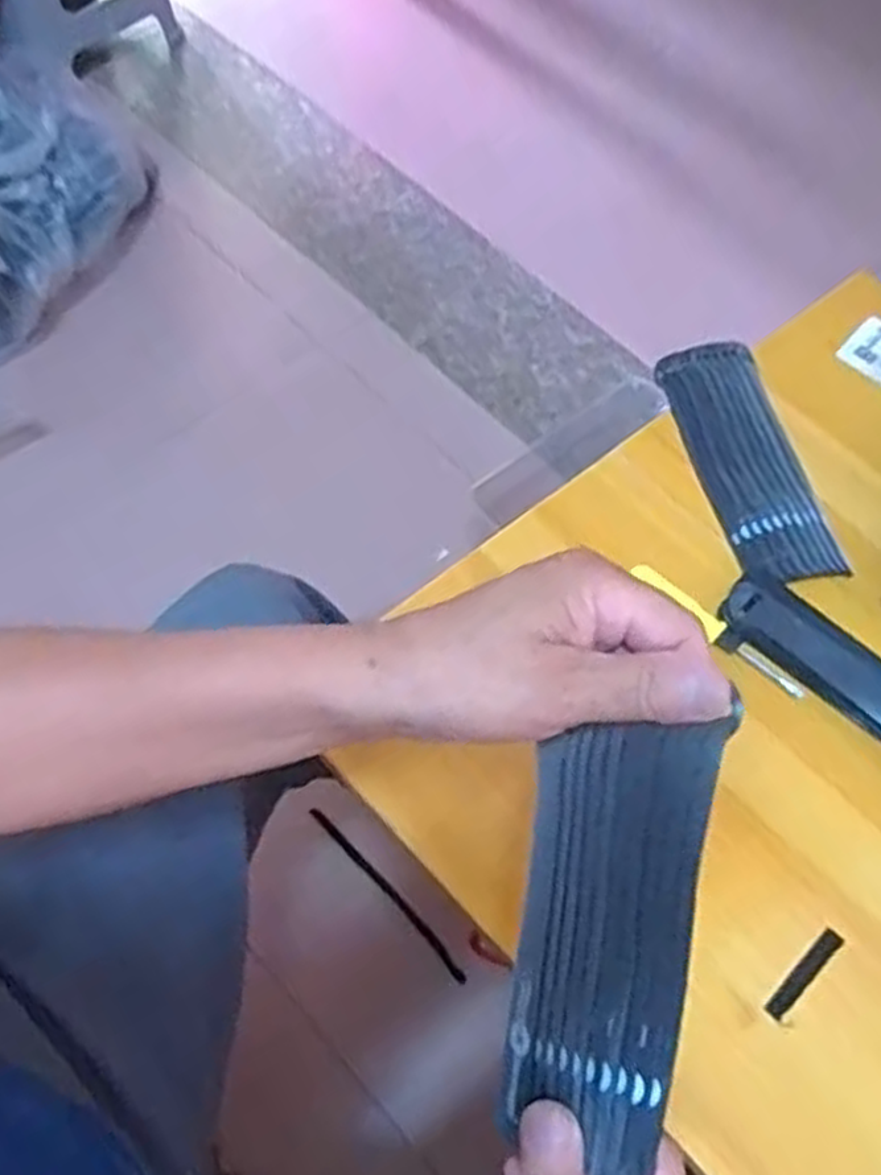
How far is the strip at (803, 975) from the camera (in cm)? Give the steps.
Endpoints: (837, 932), (768, 1017)
True size ≈ 5.9 cm
Size in pixels = √((837 - 768)² + (1017 - 932)²) = 109 px
Focal length ≈ 950 px
Distance = focal length · true size / size in pixels = 950 · 5.9 / 109 = 51.4 cm
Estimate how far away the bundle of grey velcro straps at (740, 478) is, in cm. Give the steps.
Endpoints: (694, 348), (800, 581)
True size ≈ 17.5 cm
Size in pixels = √((800 - 694)² + (581 - 348)²) = 256 px
Distance = focal length · true size / size in pixels = 950 · 17.5 / 256 = 64.9 cm
